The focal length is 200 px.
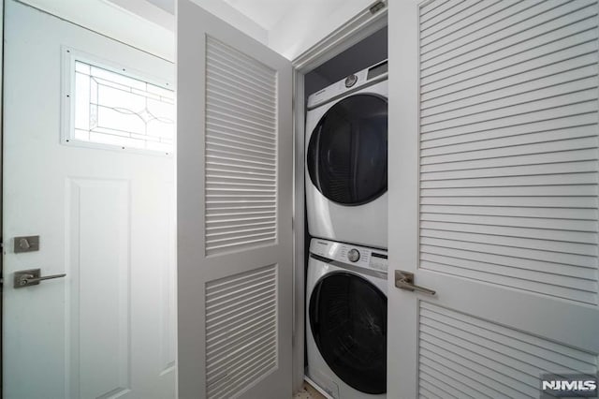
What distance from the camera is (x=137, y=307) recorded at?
1.13m

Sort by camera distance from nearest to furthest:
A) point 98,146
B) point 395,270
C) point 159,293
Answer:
point 395,270 < point 98,146 < point 159,293

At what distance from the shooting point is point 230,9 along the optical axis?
1.25m

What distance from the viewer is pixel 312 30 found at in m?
1.16

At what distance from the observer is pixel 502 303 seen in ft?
1.91

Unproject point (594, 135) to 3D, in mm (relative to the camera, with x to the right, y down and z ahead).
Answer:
(704, -153, 473)

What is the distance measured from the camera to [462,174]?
25.5 inches

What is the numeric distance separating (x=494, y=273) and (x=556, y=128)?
423mm

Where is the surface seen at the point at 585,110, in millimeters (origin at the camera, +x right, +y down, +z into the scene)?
(695, -215, 482)

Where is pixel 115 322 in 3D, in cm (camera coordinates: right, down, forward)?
(-98, 66, 106)

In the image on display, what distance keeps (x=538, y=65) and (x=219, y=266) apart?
125 centimetres

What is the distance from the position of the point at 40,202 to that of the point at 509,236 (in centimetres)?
176

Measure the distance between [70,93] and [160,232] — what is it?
31.0 inches

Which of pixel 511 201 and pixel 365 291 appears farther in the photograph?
pixel 365 291

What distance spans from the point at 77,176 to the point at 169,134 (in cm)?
50

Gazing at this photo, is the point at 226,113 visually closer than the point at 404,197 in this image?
No

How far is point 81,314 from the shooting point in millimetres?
963

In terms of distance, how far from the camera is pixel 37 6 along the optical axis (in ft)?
2.78

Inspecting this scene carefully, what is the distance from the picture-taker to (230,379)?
0.94 meters

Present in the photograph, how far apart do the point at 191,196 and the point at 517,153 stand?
1082mm

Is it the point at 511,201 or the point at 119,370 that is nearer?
the point at 511,201

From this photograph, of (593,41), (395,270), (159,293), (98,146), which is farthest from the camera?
(159,293)

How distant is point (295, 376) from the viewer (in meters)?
1.25
